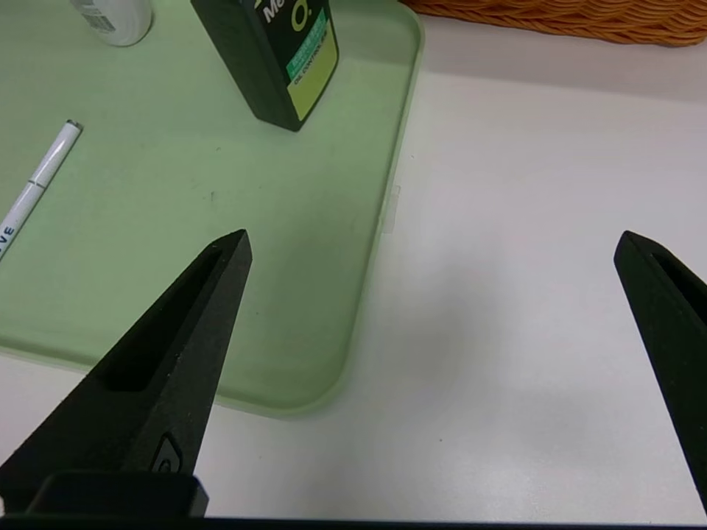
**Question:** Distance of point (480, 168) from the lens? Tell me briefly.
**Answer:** The range from the camera to point (480, 168) is 294 mm.

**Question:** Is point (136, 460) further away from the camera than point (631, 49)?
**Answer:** no

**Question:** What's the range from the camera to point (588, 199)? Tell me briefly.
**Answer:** Point (588, 199) has a depth from the camera of 278 mm.

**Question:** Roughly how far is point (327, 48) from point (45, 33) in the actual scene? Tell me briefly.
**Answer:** The Euclidean distance from point (327, 48) to point (45, 33) measures 225 mm.

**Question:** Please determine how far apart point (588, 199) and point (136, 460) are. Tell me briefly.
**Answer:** Going straight from point (588, 199) to point (136, 460) covers 278 mm.

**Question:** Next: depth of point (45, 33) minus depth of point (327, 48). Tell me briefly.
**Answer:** The difference in camera distance, point (45, 33) minus point (327, 48), is 72 mm.

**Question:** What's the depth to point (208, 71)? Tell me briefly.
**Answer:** The estimated depth of point (208, 71) from the camera is 342 mm.

